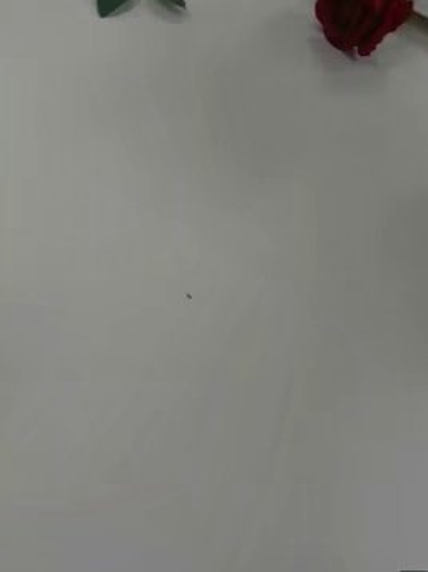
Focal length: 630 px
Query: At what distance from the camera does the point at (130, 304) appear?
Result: Depth: 411 millimeters.
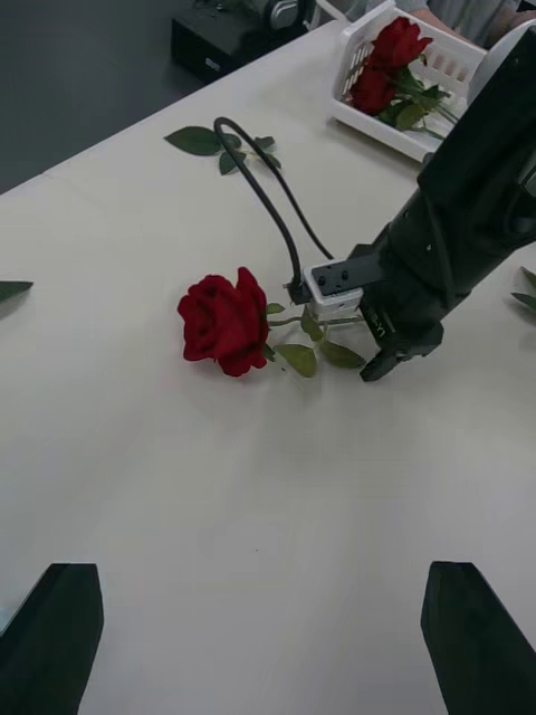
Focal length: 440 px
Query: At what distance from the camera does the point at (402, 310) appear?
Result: Depth: 361 millimeters.
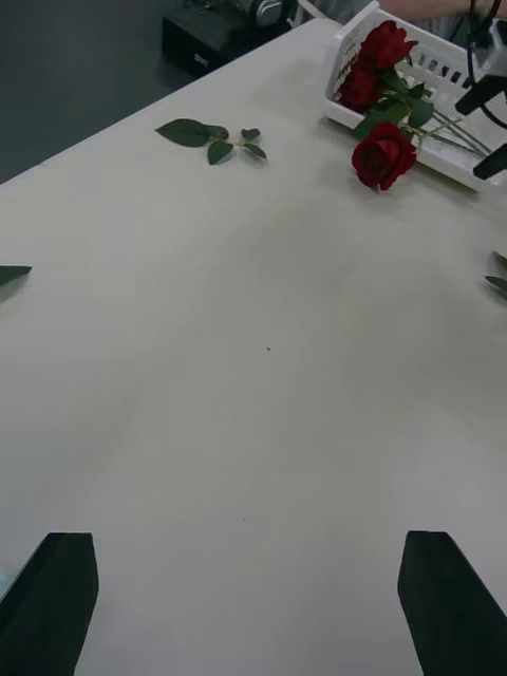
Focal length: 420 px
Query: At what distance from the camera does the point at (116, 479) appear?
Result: Depth: 328 millimeters.
